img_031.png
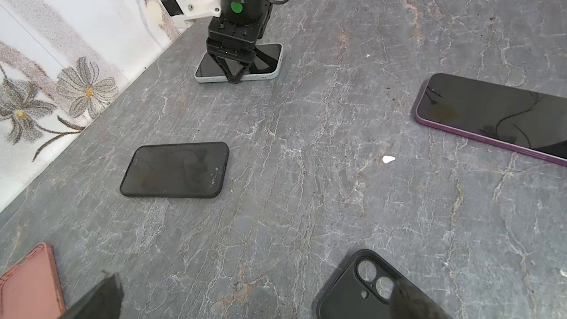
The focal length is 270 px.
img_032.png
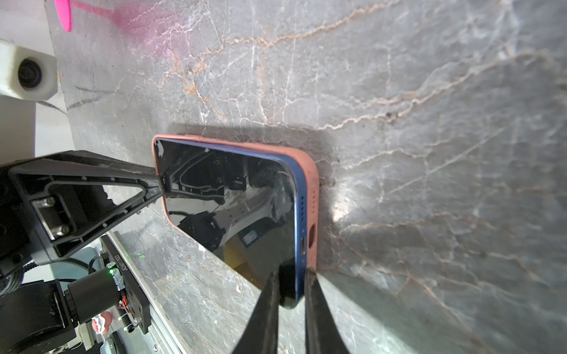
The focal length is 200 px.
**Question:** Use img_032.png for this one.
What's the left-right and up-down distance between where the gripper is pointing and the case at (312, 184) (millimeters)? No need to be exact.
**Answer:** 10 millimetres right, then 43 millimetres up

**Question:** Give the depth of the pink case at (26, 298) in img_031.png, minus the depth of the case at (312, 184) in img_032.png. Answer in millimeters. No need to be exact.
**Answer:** 238 millimetres

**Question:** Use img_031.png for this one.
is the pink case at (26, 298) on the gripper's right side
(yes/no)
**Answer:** no

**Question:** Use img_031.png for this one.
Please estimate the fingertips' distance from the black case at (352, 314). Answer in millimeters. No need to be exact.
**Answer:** 177 millimetres

